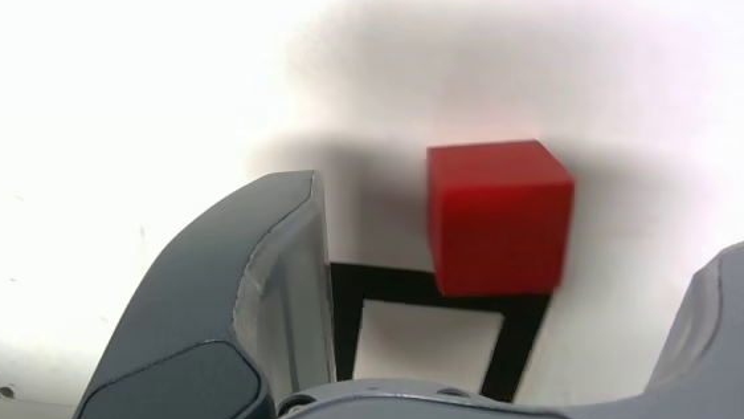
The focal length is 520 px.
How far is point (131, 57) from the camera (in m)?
0.186
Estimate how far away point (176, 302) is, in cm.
8.4
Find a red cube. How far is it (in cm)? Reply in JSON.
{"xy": [501, 196], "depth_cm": 16.0}
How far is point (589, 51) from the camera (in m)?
0.173
